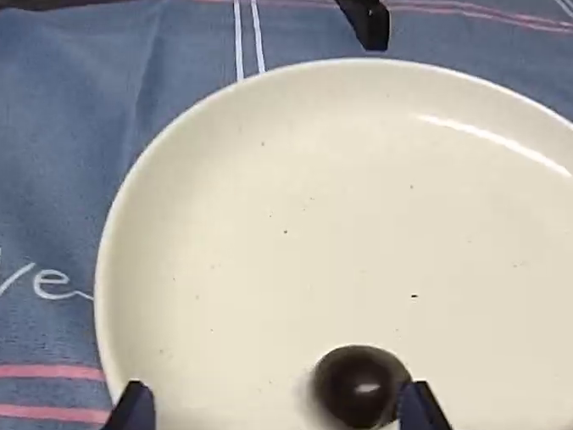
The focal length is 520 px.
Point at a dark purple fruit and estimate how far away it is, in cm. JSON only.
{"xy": [360, 387], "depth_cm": 15.0}
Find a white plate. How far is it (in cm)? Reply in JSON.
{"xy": [445, 194], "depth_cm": 23.4}
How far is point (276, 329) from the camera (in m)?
0.18
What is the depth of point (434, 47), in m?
0.34
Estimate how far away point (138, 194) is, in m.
0.18
